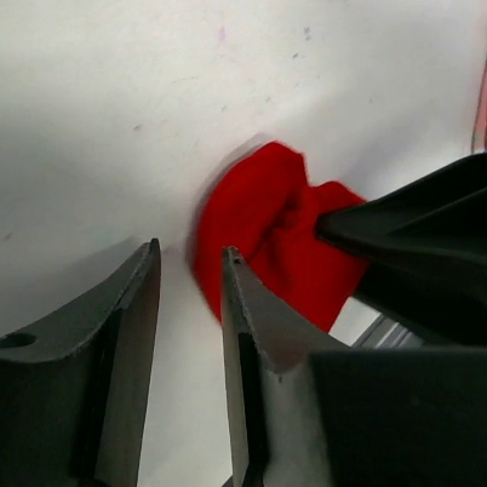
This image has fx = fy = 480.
**Question:** how far is the short red fabric sock in front of gripper along the direction its pointing
No need to be exact. Answer in a sentence.
**Answer:** Depth-wise, along the approach, the short red fabric sock lies in front of the fingers by 4cm.

**Question:** Is the short red fabric sock located at the right of the gripper, in this picture? Reply YES or NO.
**Answer:** YES

